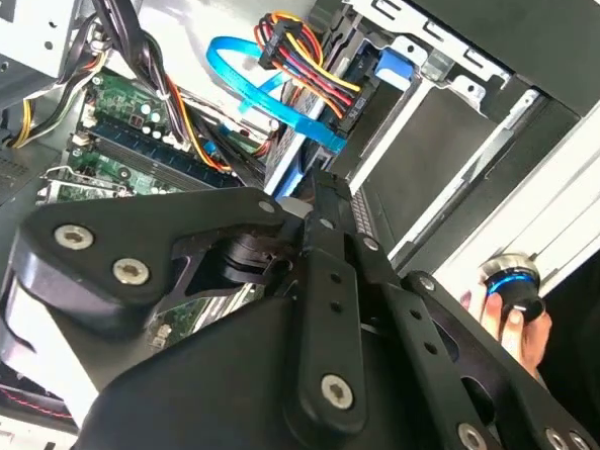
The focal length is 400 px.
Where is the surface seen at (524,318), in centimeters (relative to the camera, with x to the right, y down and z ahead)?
(24.2, 10.0, 43.3)

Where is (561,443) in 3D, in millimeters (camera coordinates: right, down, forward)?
(52, 44, 80)

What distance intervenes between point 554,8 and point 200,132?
22.8 centimetres

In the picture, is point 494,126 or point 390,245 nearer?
point 494,126

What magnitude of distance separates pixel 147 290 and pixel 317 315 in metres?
0.031

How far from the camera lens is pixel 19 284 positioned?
67 millimetres

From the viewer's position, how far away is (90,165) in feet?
1.178

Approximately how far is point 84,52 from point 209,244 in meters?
0.261

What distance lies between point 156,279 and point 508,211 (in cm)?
42.6

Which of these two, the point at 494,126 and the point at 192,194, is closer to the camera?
the point at 192,194

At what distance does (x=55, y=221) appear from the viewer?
7.0 cm

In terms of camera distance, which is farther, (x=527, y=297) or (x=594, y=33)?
(x=527, y=297)

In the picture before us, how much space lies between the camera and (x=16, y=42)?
6.72 inches

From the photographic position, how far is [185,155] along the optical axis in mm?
345

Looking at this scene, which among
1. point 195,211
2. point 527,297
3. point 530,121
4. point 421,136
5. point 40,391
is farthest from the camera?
point 527,297

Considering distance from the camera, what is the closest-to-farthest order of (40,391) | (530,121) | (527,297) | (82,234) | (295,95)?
(82,234) → (530,121) → (295,95) → (40,391) → (527,297)

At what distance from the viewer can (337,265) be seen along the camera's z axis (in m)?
0.096

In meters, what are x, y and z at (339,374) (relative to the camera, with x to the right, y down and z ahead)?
(0.006, 0.025, 0.066)

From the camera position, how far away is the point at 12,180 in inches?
12.20

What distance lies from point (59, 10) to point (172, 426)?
0.596 ft

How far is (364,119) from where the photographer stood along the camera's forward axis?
7.96 inches

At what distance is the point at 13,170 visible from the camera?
0.319 m

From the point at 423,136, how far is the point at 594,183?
0.745ft
